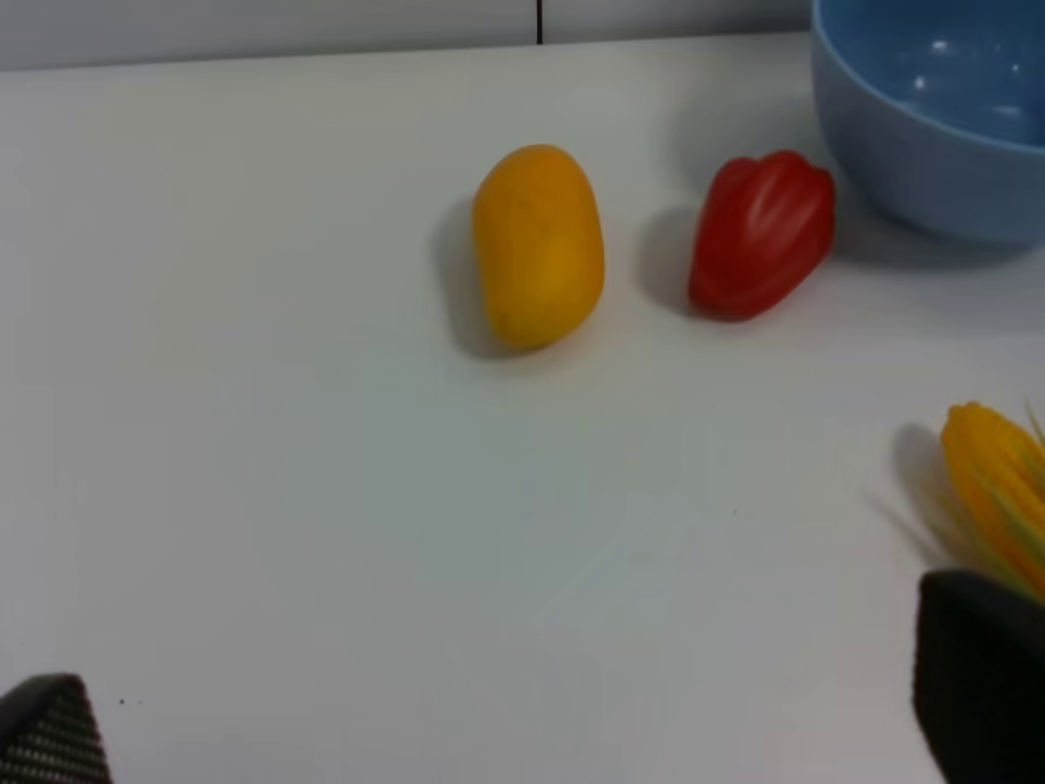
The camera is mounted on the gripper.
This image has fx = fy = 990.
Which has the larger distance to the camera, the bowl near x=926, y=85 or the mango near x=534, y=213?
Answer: bowl
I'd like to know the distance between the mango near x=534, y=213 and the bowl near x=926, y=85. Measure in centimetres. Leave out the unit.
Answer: 24
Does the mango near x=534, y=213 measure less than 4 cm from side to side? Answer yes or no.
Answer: no
